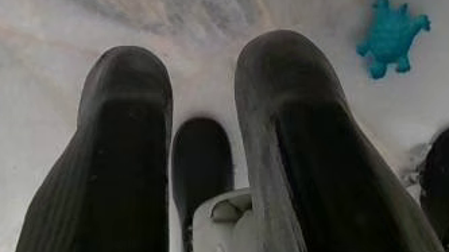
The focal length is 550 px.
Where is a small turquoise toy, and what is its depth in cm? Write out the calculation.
Position in the image: (393, 34)
Opposite edges: (379, 77), (405, 4)
Size in pixels = √((405 − 379)² + (77 − 4)²) = 77 px
Real size ≈ 9.2 cm
Depth = focal length × real size / size in pixels = 550 × 9.2 / 77 = 65.7 cm
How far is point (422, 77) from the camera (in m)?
0.652
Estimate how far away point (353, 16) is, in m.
0.655
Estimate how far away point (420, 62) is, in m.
0.653
